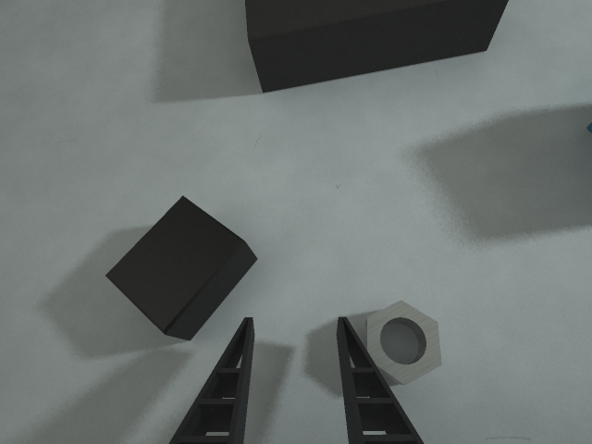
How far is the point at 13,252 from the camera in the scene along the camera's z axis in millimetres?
176

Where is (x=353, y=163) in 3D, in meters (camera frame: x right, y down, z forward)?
(0.030, -0.031, 0.172)

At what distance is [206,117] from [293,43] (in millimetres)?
67

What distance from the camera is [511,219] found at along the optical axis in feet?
0.486

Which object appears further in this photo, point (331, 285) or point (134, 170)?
point (134, 170)

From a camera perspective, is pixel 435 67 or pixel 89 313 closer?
pixel 89 313

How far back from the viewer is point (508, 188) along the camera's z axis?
15.5 cm

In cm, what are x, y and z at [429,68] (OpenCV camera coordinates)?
(7.9, -9.1, 19.4)

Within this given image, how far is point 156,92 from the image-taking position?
21.6cm

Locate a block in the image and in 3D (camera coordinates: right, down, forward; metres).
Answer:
[182,269], at (-0.046, 0.019, 0.132)

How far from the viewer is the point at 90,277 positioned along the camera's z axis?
0.164 meters

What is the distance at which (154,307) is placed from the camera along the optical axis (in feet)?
0.414

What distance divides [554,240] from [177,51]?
25.2 centimetres

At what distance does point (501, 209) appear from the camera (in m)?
0.151

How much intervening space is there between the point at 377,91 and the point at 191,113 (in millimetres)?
114

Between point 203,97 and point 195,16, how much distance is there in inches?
3.44

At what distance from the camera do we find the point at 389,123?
7.10 inches

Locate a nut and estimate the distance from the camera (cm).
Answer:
(423,336), 12.2 cm

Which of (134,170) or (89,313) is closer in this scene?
(89,313)
